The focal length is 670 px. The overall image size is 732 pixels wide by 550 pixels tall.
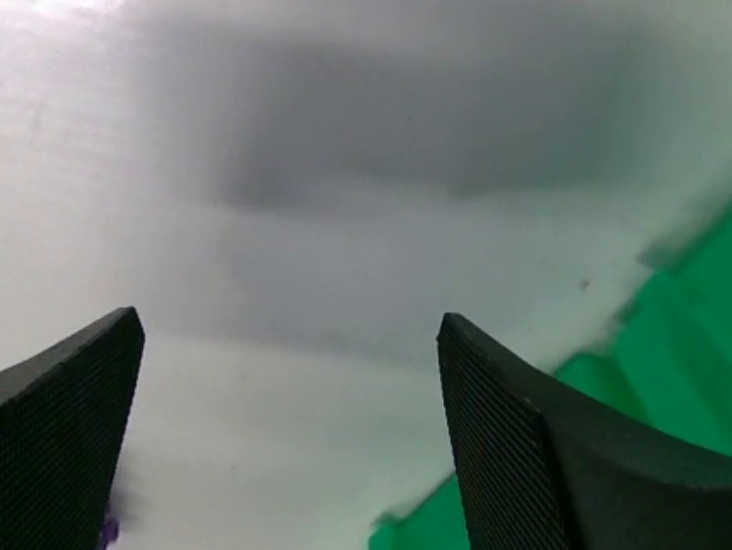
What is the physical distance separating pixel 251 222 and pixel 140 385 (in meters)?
0.078

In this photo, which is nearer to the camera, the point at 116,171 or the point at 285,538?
the point at 116,171

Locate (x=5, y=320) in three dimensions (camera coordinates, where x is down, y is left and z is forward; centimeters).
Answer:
(1.4, 11.1, 19.8)

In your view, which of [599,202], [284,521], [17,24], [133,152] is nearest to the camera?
[17,24]

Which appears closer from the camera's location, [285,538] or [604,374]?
[604,374]

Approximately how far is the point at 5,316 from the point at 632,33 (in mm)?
190

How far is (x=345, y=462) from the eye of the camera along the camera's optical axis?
0.834 ft

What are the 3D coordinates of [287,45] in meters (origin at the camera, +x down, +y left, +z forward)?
(-0.053, 0.018, 0.151)

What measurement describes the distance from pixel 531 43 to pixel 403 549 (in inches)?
7.82

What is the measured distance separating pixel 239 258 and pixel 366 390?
0.069 m

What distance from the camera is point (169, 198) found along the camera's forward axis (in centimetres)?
17.5

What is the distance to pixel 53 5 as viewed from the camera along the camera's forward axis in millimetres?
141

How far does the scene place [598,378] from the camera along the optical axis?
21.4 centimetres

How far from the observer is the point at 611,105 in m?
0.168

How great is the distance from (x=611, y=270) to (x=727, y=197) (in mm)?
36

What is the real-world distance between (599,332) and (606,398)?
22 mm

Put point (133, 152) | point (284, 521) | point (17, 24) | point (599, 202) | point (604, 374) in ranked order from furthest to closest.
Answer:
point (284, 521) → point (604, 374) → point (599, 202) → point (133, 152) → point (17, 24)

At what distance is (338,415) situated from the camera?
9.32 inches

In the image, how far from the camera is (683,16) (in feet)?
0.510

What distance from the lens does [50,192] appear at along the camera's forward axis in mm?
171

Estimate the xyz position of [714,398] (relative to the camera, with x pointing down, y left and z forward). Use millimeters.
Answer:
(29, -82, 165)

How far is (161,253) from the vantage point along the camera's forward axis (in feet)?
0.611
